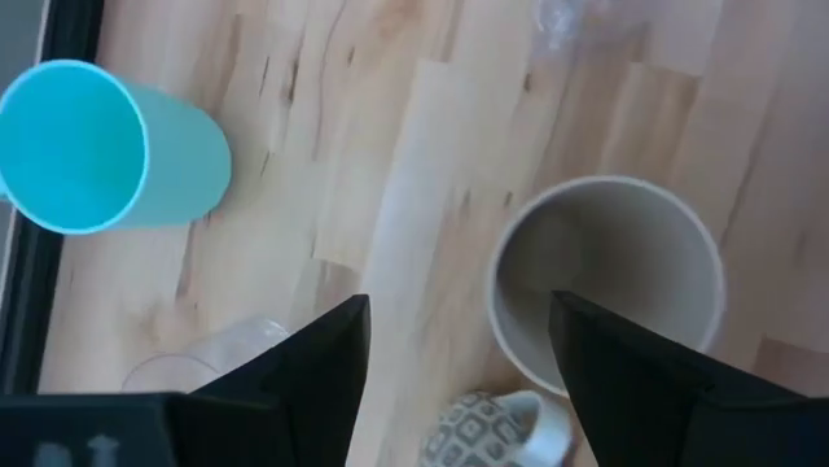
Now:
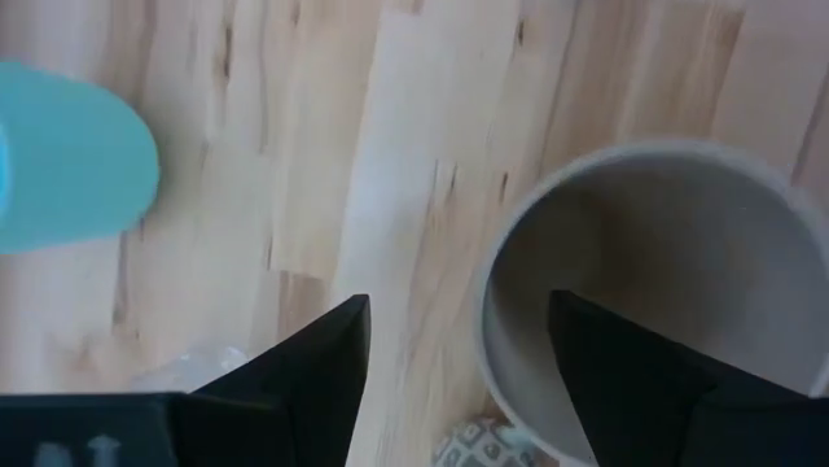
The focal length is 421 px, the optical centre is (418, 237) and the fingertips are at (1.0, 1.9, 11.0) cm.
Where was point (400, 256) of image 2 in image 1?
[420, 253]
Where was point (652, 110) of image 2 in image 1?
[626, 150]
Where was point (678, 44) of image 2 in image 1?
[648, 100]
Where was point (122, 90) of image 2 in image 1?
[206, 104]
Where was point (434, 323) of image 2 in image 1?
[445, 309]
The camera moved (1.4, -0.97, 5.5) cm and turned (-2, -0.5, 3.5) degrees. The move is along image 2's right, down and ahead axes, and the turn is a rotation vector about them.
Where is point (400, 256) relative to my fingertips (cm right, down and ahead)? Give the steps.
Match in image 1: (420, 253)
Lens distortion: small
Corrected for the turn = (420, 253) rotated by (2, 0.5, -3.5) degrees = (424, 238)
Shift in x = 424 − 400 = 24 px
Pixels from centre = 424 − 418 = 6 px
Depth = (focal length × move right − pixels from centre × move ahead) / shift = (421 × 1.4 − 6 × 5.5) / 24 = (589.4 − 33) / 24 = 556.4 / 24 = 23.2 cm
Right of the camera = (x − centre x) × depth / focal length = (400 − 418) × 23.2 / 421 = -1.0 cm
Down from the camera = (y − centre y) × depth / focal length = (256 − 237) × 23.2 / 421 = 1.0 cm
Offset = (right, down, depth) − fingertips = (-1.0, 1.0, 23.2) − (1.0, 1.9, 11.0) = (-2.0, -0.9, 12.2) cm
Between the fingers? no
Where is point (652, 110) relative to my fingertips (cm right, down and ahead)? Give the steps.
Match in image 1: (626, 150)
Lens distortion: small
Corrected for the turn = (626, 150) rotated by (2, 0.5, -3.5) degrees = (626, 121)
Shift in x = 626 − 652 = -26 px
Pixels from centre = 626 − 418 = 208 px
Depth = (focal length × move right − pixels from centre × move ahead) / shift = (421 × 1.4 − 208 × 5.5) / (-26) = (589.4 − 1144) / (-26) = -554.6 / (-26) = 21.3 cm
Right of the camera = (x − centre x) × depth / focal length = (652 − 418) × 21.3 / 421 = 11.8 cm
Down from the camera = (y − centre y) × depth / focal length = (110 − 237) × 21.3 / 421 = -6.4 cm
Offset = (right, down, depth) − fingertips = (11.8, -6.4, 21.3) − (1.0, 1.9, 11.0) = (10.8, -8.3, 10.3) cm
Between the fingers? no
